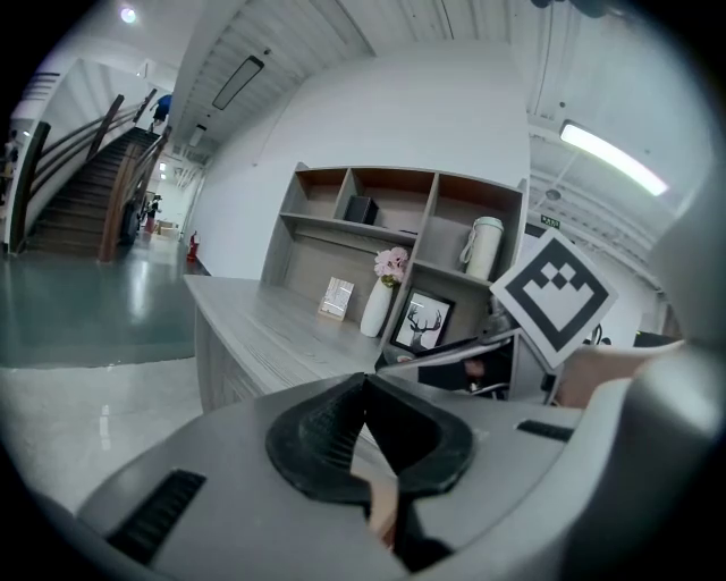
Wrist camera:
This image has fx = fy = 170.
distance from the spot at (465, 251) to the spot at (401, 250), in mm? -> 191 millimetres
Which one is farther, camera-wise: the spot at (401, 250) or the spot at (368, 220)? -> The spot at (368, 220)
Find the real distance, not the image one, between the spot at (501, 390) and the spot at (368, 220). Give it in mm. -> 605 millimetres
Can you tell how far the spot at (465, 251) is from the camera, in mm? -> 442 millimetres
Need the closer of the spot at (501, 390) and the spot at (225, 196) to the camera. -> The spot at (501, 390)
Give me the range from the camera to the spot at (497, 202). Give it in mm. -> 415 millimetres
